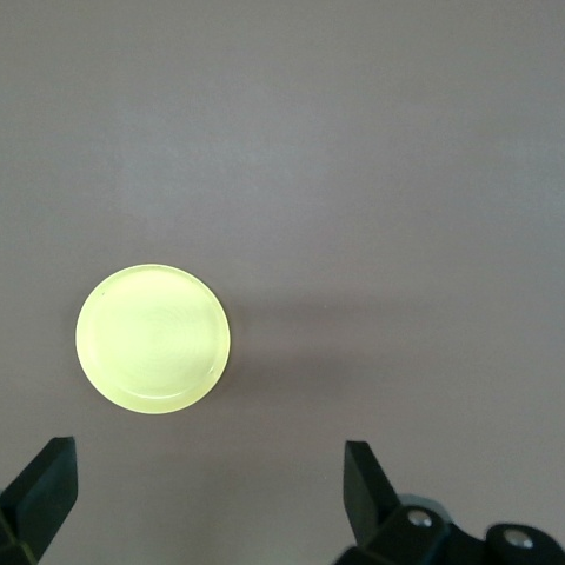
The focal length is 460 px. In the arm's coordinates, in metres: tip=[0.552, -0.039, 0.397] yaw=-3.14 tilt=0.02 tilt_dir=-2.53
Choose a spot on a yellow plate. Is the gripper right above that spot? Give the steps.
Yellow plate: pixel (153, 336)
Spot straight below the gripper: (227, 298)
Error right in the image ≈ -0.092 m
Error up in the image ≈ -0.045 m
Image right, in the arm's axes = (cos(yaw), sin(yaw)) = (cos(-3.14), sin(-3.14)) = (-1.000, -0.002)
Image up, in the arm's axes = (-sin(yaw), cos(yaw)) = (0.002, -1.000)
Move = error right × image right + error up × image up = -0.092 × (-1.000, -0.002) + (-0.045) × (0.002, -1.000) = (0.092, 0.045) m
Target = tip + move = (0.552, -0.039) + (0.092, 0.045) = (0.644, 0.006) m
Length of the move = √(0.092² + 0.045²) = 0.102 m
Lined up (within 0.02 m)? 0.102 ≥ 0.02, so no
